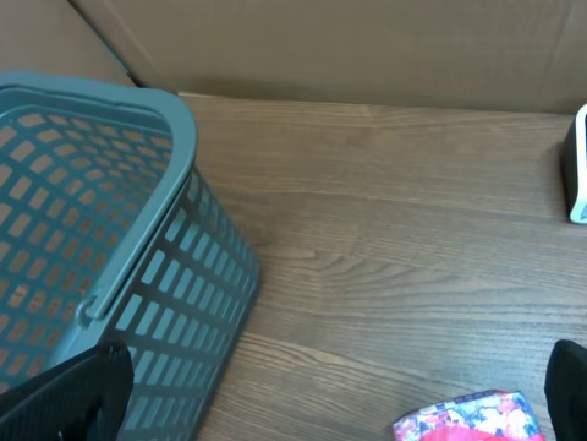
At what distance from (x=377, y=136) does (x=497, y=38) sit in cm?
20.2

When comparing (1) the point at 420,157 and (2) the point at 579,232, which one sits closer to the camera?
(2) the point at 579,232

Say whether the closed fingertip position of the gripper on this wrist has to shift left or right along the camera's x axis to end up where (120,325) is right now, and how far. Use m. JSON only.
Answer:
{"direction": "left", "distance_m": 0.131}

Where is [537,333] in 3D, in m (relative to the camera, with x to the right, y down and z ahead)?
(0.269, 0.125, 0.411)

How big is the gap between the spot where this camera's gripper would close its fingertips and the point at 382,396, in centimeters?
38.8

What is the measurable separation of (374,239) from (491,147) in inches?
8.20

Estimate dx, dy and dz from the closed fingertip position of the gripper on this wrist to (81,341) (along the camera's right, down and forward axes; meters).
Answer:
(-0.140, 0.041, 0.165)

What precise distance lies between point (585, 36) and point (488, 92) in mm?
133

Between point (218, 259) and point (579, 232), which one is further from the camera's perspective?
point (579, 232)

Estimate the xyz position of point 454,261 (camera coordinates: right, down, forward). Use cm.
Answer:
(19.9, 5.1, 47.4)

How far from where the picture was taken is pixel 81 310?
0.257 metres

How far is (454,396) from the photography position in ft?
1.352

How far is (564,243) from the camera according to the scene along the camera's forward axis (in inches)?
17.39

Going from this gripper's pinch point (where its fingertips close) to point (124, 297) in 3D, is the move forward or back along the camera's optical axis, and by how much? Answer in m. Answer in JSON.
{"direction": "forward", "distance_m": 0.178}

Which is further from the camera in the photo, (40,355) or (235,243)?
(40,355)

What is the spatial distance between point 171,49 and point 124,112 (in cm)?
42.3

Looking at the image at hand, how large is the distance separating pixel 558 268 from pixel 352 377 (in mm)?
271

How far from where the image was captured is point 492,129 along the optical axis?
538 millimetres

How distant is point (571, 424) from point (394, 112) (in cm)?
57.3

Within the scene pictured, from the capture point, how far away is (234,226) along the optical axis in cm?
43.3

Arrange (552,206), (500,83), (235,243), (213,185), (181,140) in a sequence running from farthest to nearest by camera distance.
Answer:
(213,185)
(500,83)
(552,206)
(235,243)
(181,140)

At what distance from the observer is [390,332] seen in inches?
18.19

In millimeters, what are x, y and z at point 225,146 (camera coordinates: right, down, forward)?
(-110, -123, 673)

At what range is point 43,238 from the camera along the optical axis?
0.505 m

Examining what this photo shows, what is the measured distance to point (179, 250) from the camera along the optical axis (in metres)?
0.336

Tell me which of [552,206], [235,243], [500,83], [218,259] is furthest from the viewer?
[500,83]

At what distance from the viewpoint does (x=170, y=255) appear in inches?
12.87
